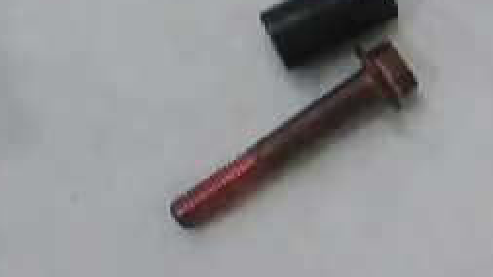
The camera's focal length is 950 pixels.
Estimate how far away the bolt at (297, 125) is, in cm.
25.9
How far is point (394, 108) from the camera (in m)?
0.262
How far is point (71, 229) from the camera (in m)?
0.264
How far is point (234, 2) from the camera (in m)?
0.270
